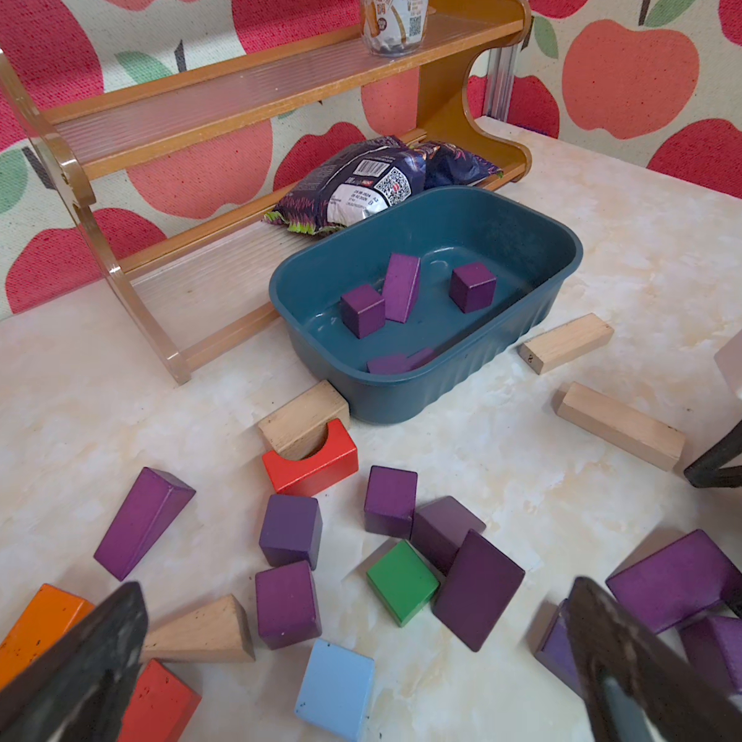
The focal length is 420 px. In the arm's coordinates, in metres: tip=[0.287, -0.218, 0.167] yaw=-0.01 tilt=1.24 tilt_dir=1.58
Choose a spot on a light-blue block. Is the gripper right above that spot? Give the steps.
Light-blue block: pixel (336, 681)
Spot straight below the gripper: (368, 694)
Error right in the image ≈ -0.015 m
Error up in the image ≈ 0.005 m
Image right, in the arm's axes = (cos(yaw), sin(yaw)) = (cos(-0.01), sin(-0.01)) = (1.000, -0.010)
Image up, in the arm's axes = (-sin(yaw), cos(yaw)) = (0.010, 1.000)
Move = error right × image right + error up × image up = -0.015 × (1.000, -0.010) + 0.005 × (0.010, 1.000) = (-0.015, 0.005) m
New position = tip + move = (0.287, -0.218) + (-0.015, 0.005) = (0.272, -0.213) m
Length of the move = √((-0.015)² + 0.005²) = 0.016 m
Lined up (within 0.02 m)? 0.016 < 0.02, so yes
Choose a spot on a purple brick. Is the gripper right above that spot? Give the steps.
Purple brick: pixel (289, 603)
Spot straight below the gripper: (368, 694)
Error right in the image ≈ -0.039 m
Error up in the image ≈ 0.036 m
Image right, in the arm's axes = (cos(yaw), sin(yaw)) = (cos(-0.01), sin(-0.01)) = (1.000, -0.010)
Image up, in the arm's axes = (-sin(yaw), cos(yaw)) = (0.010, 1.000)
Move = error right × image right + error up × image up = -0.039 × (1.000, -0.010) + 0.036 × (0.010, 1.000) = (-0.039, 0.036) m
New position = tip + move = (0.287, -0.218) + (-0.039, 0.036) = (0.248, -0.182) m
Length of the move = √((-0.039)² + 0.036²) = 0.053 m
Lined up (within 0.02 m)? 0.053 ≥ 0.02, so no
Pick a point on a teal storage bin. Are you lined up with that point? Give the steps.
Teal storage bin: pixel (414, 392)
Spot straight below the gripper: (368, 694)
Error right in the image ≈ 0.037 m
Error up in the image ≈ 0.148 m
Image right, in the arm's axes = (cos(yaw), sin(yaw)) = (cos(-0.01), sin(-0.01)) = (1.000, -0.010)
Image up, in the arm's axes = (-sin(yaw), cos(yaw)) = (0.010, 1.000)
Move = error right × image right + error up × image up = 0.037 × (1.000, -0.010) + 0.148 × (0.010, 1.000) = (0.038, 0.148) m
New position = tip + move = (0.287, -0.218) + (0.038, 0.148) = (0.325, -0.070) m
Length of the move = √(0.038² + 0.148²) = 0.153 m
Lined up (within 0.02 m)? 0.153 ≥ 0.02, so no
